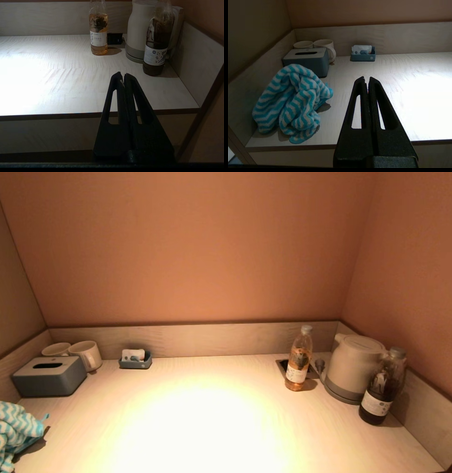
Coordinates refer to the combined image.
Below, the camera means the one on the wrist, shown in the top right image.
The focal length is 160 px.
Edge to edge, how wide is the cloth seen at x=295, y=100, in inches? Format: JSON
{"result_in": 5.7}
